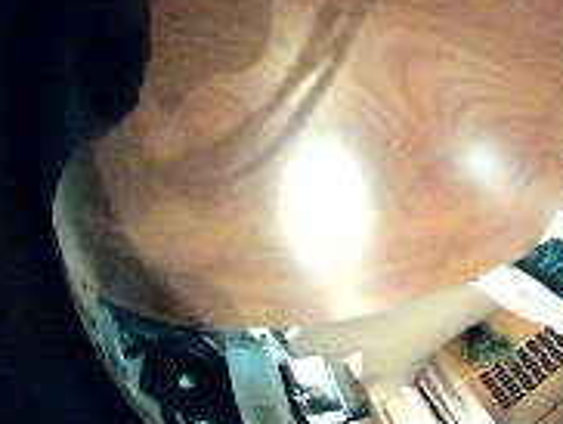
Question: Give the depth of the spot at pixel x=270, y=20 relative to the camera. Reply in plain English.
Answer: 0.097 m from the camera.

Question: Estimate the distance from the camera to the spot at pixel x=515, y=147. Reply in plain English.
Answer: Estimated at 0.120 m.

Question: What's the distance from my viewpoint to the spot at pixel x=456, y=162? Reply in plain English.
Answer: The spot at pixel x=456, y=162 sits about 0.137 m away.

